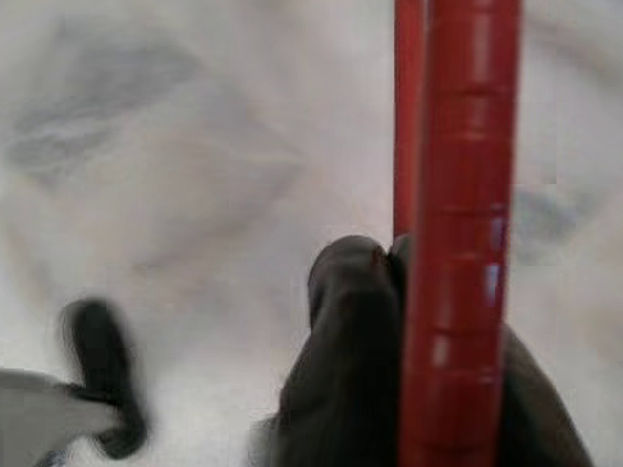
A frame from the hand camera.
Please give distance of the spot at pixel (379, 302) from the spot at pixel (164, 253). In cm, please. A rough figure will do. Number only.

56

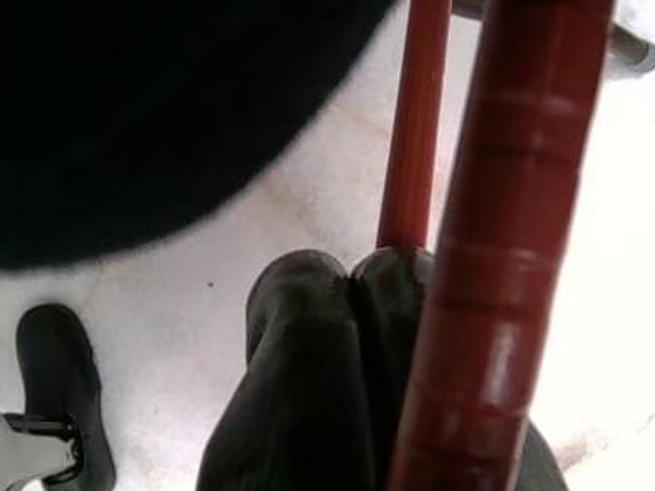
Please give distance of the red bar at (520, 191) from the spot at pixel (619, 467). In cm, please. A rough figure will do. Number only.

62

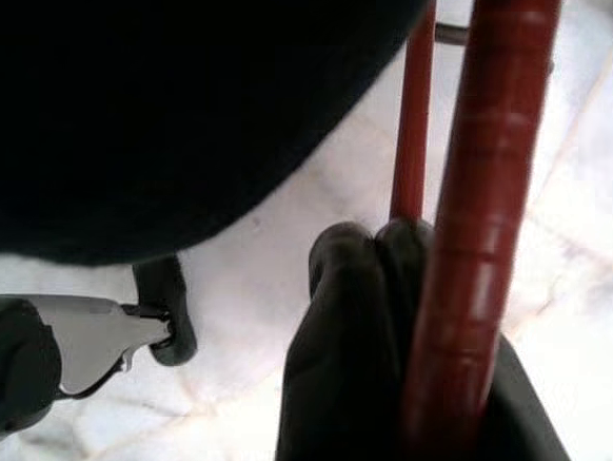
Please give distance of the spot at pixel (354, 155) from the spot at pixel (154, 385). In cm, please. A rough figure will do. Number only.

44

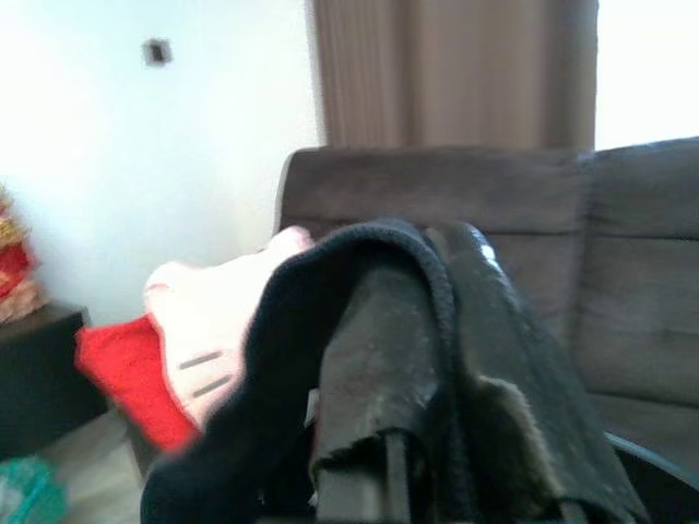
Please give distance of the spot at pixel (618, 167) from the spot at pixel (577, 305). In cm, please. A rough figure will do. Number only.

30

